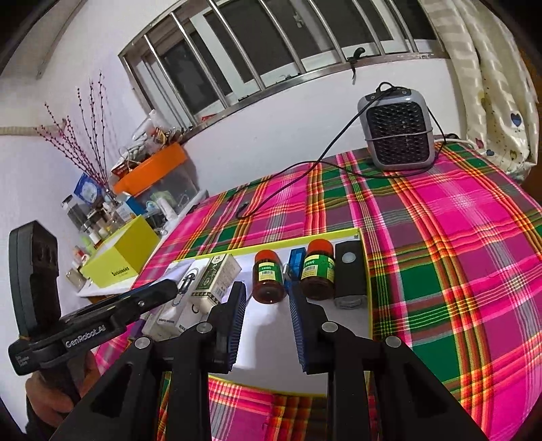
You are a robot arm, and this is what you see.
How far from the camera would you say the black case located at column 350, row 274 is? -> I'd say 16.8 centimeters.
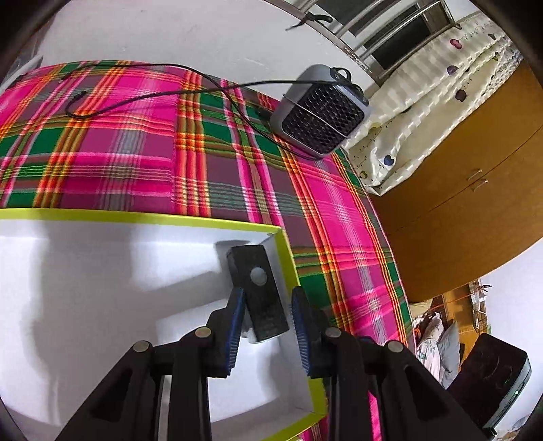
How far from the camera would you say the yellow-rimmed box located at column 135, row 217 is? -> I'd say 10.4 centimeters.
